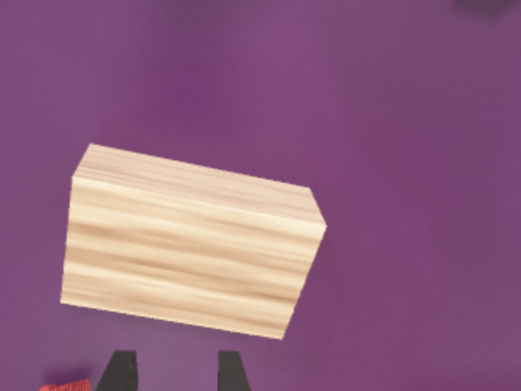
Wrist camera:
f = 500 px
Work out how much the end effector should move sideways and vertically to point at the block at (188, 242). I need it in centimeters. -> Right: 0.1 centimeters, up: 1.3 centimeters.
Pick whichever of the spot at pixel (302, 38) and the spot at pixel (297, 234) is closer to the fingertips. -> The spot at pixel (297, 234).
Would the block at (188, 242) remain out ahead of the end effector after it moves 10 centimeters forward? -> No.
